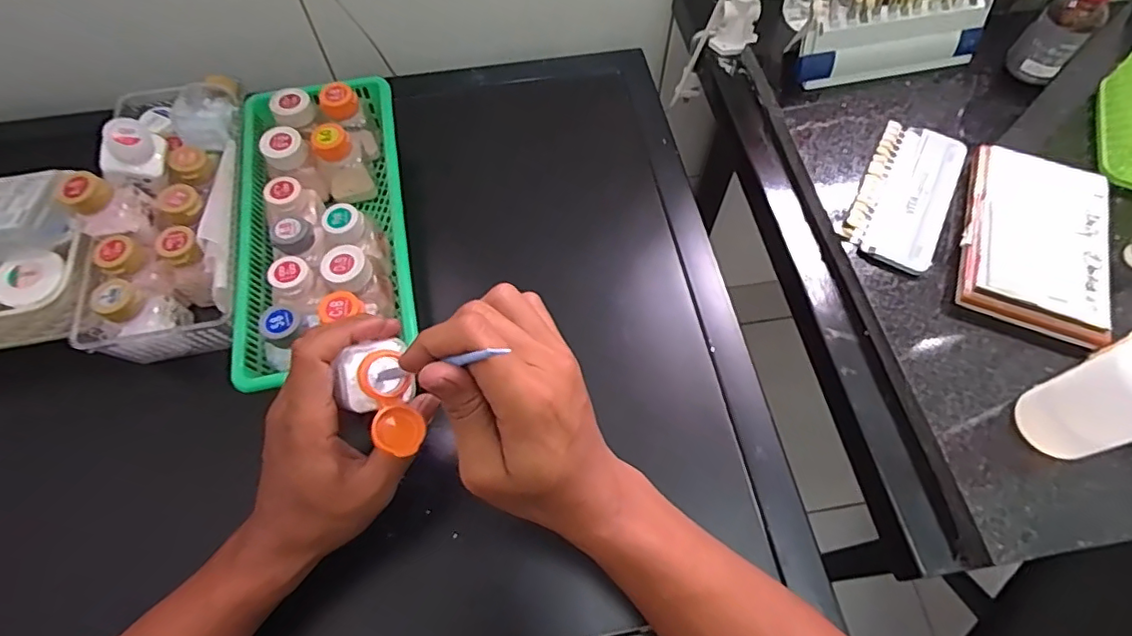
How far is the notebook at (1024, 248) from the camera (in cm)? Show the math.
Edges: (980, 146), (1103, 346)
Physical size ~ 17.5 cm
Apparent size = sqrt((1103 - 980)**2 + (346 - 146)**2) = 235 px
Focal length ~ 570 px
Distance from the camera = focal length * physical size / apparent size = 570 * 17.5 / 235 = 42.4 cm
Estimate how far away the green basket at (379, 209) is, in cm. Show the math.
Edges: (249, 96), (281, 384)
Physical size ~ 24.6 cm
Apparent size = sqrt((281 - 249)**2 + (384 - 96)**2) = 290 px
Distance from the camera = focal length * physical size / apparent size = 570 * 24.6 / 290 = 48.4 cm
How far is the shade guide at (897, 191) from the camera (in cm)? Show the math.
Edges: (932, 130), (880, 262)
Physical size ~ 11.3 cm
Apparent size = sqrt((932 - 880)**2 + (262 - 130)**2) = 142 px
Distance from the camera = focal length * physical size / apparent size = 570 * 11.3 / 142 = 45.4 cm
